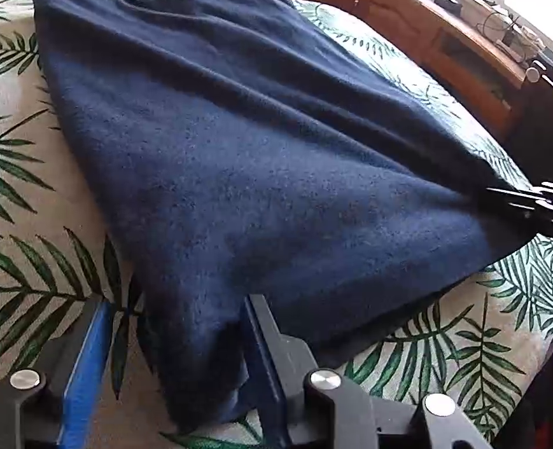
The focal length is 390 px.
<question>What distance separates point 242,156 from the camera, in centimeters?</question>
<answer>16.5 centimeters</answer>
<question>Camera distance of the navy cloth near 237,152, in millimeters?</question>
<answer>166 millimeters</answer>
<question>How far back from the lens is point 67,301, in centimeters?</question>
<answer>12.4 centimeters</answer>
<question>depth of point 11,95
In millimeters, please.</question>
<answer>178 millimeters</answer>
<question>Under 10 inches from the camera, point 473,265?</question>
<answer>Yep</answer>
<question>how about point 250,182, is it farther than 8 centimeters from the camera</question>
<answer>Yep</answer>
